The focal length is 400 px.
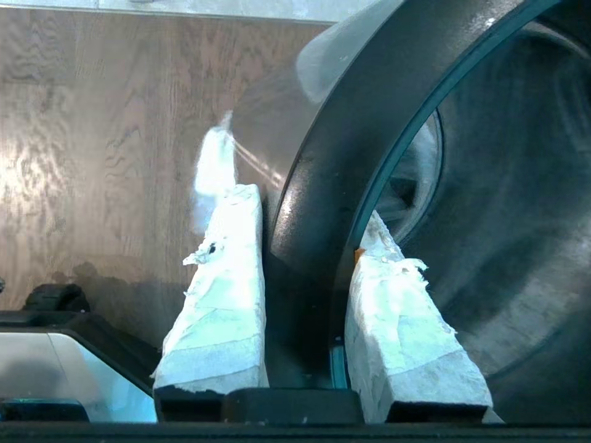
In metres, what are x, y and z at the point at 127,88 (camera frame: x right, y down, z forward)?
(-0.309, -0.245, 0.705)

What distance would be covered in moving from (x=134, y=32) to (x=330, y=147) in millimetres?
742

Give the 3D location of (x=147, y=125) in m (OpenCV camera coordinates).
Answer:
(-0.275, -0.178, 0.714)

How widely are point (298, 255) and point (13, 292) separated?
843 millimetres

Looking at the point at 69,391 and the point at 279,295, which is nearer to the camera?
the point at 279,295

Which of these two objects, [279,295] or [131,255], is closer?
[279,295]

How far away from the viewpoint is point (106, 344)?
1.729ft

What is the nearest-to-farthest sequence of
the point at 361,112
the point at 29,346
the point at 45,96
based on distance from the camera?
the point at 361,112, the point at 29,346, the point at 45,96

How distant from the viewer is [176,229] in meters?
0.737

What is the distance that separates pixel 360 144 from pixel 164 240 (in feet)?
2.275

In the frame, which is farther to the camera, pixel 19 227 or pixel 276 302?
pixel 19 227

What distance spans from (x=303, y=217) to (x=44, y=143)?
775 mm

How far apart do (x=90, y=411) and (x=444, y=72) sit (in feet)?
1.929

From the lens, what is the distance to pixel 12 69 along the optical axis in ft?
2.245

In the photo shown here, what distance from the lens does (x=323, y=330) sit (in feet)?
0.359

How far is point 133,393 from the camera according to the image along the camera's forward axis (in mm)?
519

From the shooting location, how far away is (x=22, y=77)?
0.687 m

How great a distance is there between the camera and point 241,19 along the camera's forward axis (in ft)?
2.335

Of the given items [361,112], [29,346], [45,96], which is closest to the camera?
[361,112]

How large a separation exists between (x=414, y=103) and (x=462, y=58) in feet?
0.052

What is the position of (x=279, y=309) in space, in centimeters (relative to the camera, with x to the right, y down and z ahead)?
(-0.5, 2.4, 10.9)

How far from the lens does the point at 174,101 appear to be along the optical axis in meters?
0.714

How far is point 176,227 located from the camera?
73.7 cm
